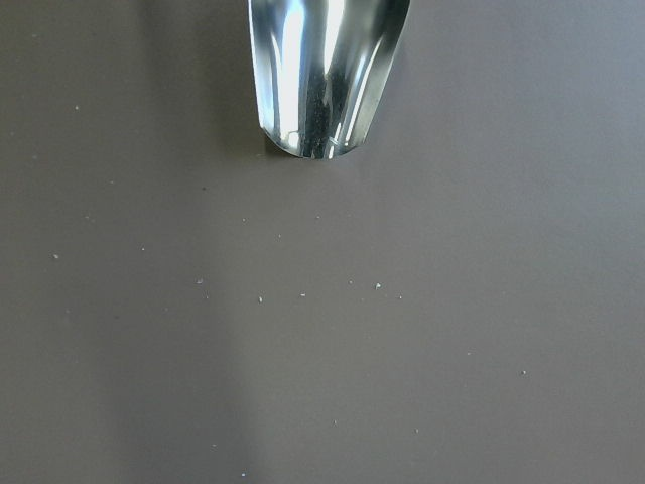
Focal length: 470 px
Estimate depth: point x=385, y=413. 328 millimeters
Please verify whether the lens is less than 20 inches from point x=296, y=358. yep
